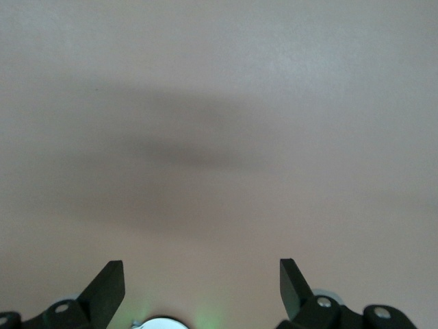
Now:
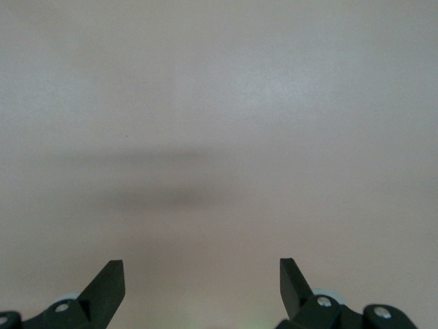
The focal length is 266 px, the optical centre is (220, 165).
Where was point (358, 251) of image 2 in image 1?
[333, 267]
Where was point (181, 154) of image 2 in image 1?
[156, 122]
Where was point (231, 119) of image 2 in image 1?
[221, 93]
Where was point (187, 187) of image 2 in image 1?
[158, 161]
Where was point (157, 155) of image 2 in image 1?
[129, 118]
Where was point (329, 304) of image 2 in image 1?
on the gripper
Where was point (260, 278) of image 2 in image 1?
[221, 272]
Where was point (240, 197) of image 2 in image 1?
[215, 184]
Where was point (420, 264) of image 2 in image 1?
[396, 294]
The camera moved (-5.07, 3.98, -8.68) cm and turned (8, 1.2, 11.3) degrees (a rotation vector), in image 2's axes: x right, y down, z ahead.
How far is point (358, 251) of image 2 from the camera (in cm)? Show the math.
In image 1: (333, 267)
Lens distortion: small
With the camera's turn undone = (333, 267) rotated by (-8, -1.2, -11.3) degrees = (355, 285)
Shift in y = 285 - 251 = 34 px
Pixels from centre = 285 - 165 = 120 px
Depth = (focal length · move down - pixels from centre · move ahead) / shift = (266 · 3.98 - 120 · (-8.68)) / 34 = (1058.68 - (-1041.6)) / 34 = 2100.28 / 34 = 61.8 cm
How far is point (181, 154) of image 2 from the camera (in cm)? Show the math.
In image 1: (156, 122)
Lens distortion: small
With the camera's turn undone = (156, 122) rotated by (-8, -1.2, -11.3) degrees = (147, 173)
Shift in x = 147 - 181 = -34 px
Pixels from centre = 147 - 220 = -73 px
Depth = (focal length · move right - pixels from centre · move ahead) / shift = (266 · (-5.07) - (-73) · (-8.68)) / (-34) = (-1348.62 - 633.64) / (-34) = -1982.26 / (-34) = 58.3 cm
